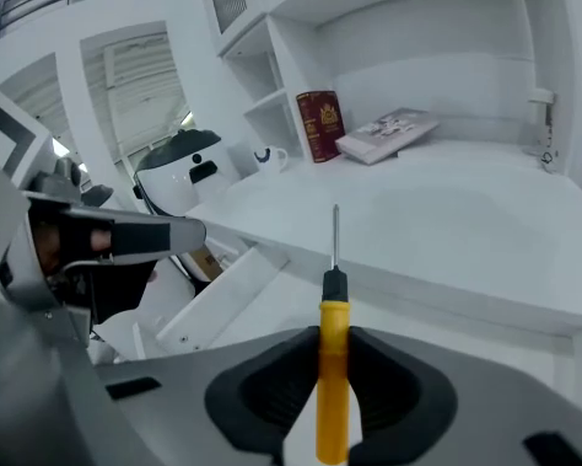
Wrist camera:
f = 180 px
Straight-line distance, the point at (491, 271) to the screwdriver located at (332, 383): 15.8 centimeters.
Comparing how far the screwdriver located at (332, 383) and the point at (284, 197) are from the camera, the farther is the point at (284, 197).
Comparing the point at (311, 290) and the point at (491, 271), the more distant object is the point at (311, 290).
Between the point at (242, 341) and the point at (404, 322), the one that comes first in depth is the point at (404, 322).
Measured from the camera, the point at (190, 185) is 98.7 centimeters away.
